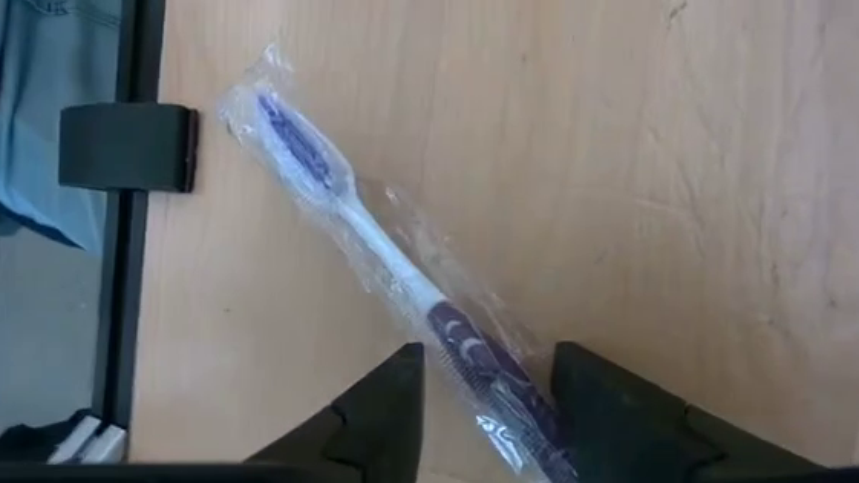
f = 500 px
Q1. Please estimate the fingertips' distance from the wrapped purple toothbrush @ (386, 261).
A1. 3.2 centimeters.

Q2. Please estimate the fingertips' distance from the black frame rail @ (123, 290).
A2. 10.1 centimeters.

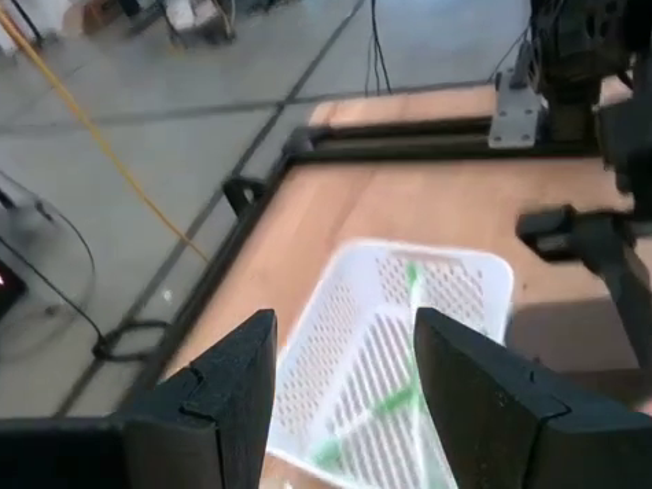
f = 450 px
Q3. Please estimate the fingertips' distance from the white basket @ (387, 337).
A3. 31.4 centimeters.

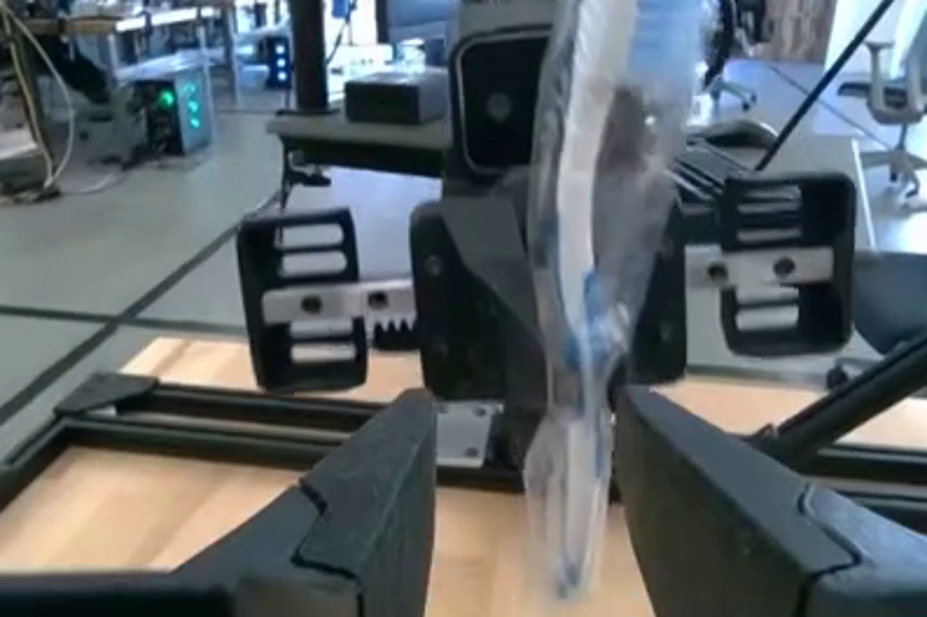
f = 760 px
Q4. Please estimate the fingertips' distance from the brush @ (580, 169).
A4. 4.1 centimeters.

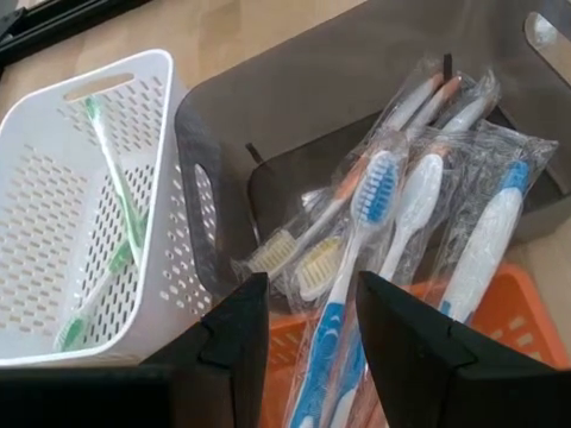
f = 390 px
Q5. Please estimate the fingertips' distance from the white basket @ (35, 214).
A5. 25.9 centimeters.

